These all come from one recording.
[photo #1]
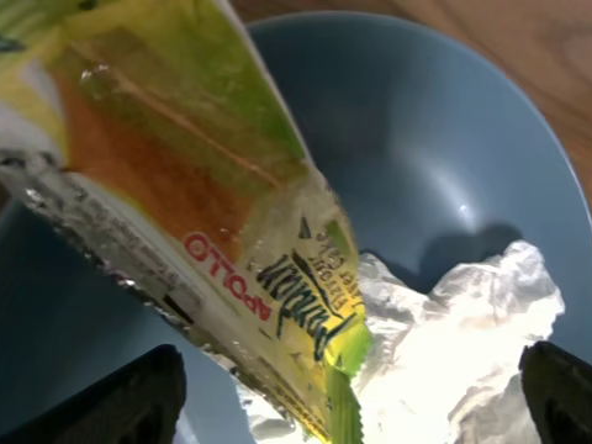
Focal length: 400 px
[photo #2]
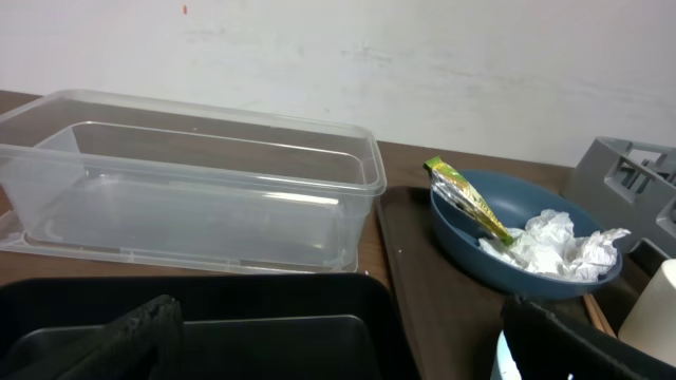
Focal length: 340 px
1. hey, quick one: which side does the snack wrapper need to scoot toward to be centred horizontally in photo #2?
Left.
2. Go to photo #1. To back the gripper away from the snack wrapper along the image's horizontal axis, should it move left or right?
Right.
